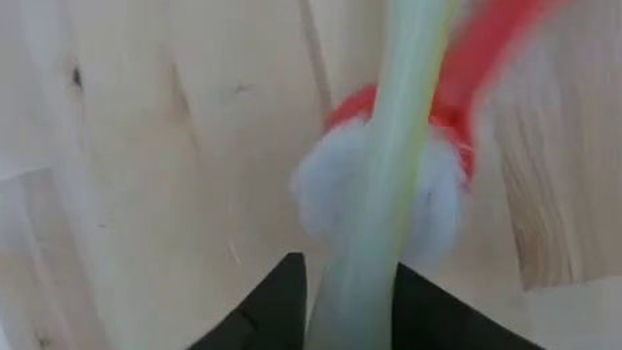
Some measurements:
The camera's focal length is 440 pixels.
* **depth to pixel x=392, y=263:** 10cm
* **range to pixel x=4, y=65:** 16cm
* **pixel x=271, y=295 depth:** 8cm
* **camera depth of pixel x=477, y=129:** 13cm
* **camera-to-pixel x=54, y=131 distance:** 16cm
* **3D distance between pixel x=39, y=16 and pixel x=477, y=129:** 15cm
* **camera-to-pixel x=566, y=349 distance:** 14cm
